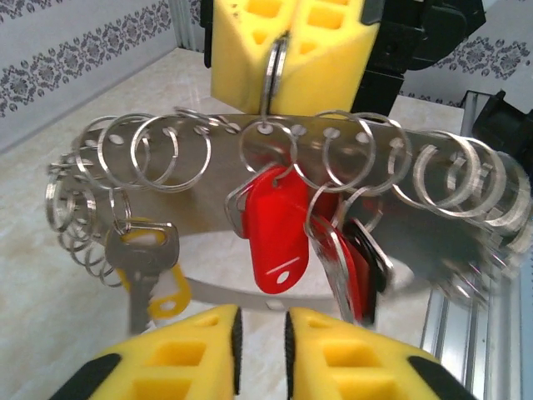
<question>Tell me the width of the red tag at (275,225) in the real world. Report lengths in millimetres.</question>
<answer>20 millimetres</answer>
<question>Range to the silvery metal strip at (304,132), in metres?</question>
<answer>0.093 metres</answer>
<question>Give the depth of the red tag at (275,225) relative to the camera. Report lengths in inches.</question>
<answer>4.2 inches</answer>
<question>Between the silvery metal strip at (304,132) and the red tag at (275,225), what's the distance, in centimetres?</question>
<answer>3.2 centimetres</answer>
